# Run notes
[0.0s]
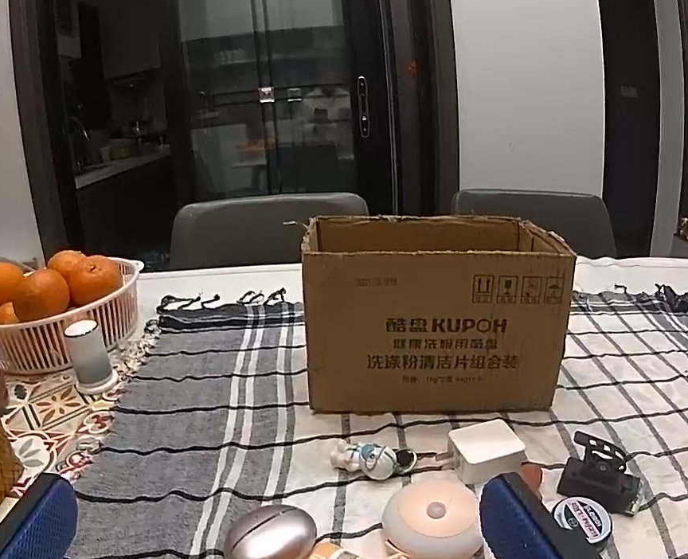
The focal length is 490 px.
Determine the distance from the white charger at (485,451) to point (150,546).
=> about 259 mm
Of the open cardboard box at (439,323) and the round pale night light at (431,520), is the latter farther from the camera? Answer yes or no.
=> no
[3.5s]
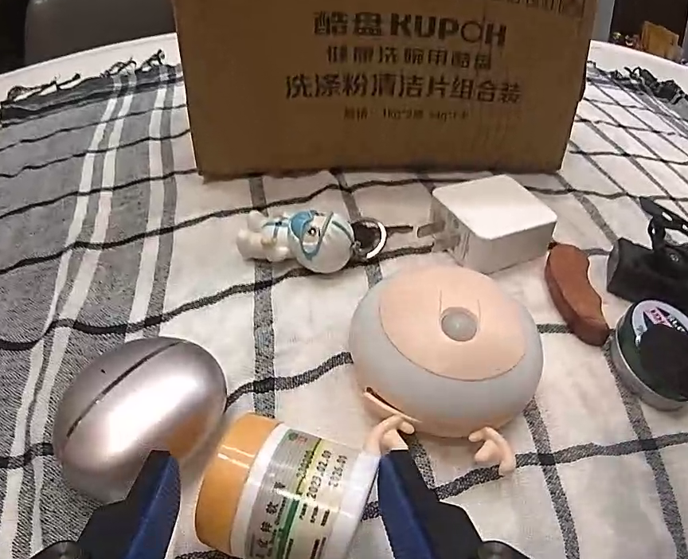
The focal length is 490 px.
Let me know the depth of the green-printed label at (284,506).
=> about 105 mm
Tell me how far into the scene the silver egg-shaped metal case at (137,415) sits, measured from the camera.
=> about 133 mm
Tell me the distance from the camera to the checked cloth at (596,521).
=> about 137 mm
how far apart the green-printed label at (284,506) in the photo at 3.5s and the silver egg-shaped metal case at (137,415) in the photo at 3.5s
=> about 57 mm
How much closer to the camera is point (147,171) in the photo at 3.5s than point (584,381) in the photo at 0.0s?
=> 188 mm
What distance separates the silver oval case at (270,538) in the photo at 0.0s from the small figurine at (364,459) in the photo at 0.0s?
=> about 105 mm
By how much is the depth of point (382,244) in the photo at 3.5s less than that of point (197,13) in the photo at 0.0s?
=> 1297 mm
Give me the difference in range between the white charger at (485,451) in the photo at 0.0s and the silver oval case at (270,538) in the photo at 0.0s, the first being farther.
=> about 83 mm
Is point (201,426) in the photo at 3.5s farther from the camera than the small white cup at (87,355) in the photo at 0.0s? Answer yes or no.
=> no
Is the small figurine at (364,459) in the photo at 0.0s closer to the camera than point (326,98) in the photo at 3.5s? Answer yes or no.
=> no
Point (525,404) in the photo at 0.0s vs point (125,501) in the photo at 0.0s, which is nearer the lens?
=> point (125,501) in the photo at 0.0s
